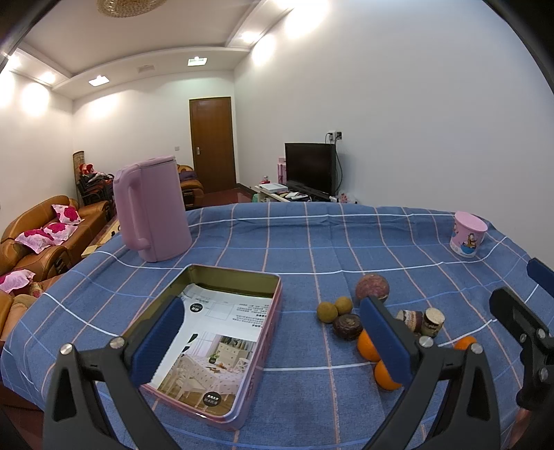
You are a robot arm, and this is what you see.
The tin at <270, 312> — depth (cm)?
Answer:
22.3cm.
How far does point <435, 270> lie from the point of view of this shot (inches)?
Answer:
12.7in.
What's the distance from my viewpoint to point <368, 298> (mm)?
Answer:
97mm.
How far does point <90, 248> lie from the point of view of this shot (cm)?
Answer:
126.1cm.
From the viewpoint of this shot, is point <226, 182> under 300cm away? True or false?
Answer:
False.
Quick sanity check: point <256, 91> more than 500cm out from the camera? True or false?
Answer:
False.
